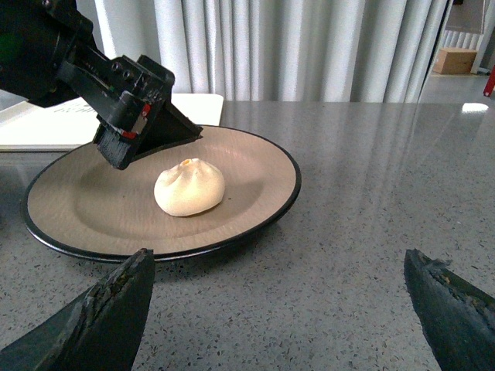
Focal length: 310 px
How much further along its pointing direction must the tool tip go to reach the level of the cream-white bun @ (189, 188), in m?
That'd be 0.130 meters.
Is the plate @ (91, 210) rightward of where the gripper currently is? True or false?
false
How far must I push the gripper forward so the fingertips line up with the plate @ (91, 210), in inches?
5.1 inches.
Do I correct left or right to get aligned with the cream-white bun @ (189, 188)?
For the cream-white bun @ (189, 188), it's left.
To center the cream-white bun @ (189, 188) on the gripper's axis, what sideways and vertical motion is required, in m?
Shift 0.053 meters left and 0.049 meters down.
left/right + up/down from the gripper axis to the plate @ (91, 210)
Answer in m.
The gripper should go 0.135 meters left and 0.070 meters down.
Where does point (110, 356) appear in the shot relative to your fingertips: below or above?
In the shot, point (110, 356) is below the fingertips.
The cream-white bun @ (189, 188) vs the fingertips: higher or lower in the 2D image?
The cream-white bun @ (189, 188) is higher in the 2D image.
